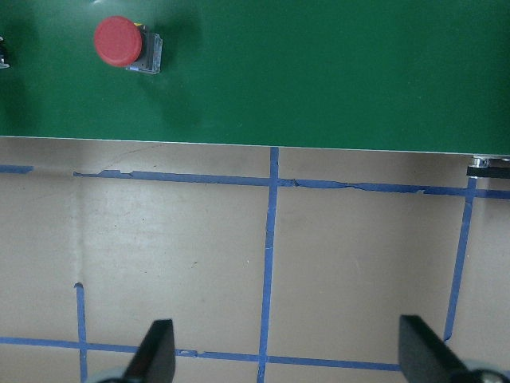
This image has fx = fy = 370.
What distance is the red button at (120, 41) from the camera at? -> 306mm
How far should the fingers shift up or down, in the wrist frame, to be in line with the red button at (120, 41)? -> up: 164mm
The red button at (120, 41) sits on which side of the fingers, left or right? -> left
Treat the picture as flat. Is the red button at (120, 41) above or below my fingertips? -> above
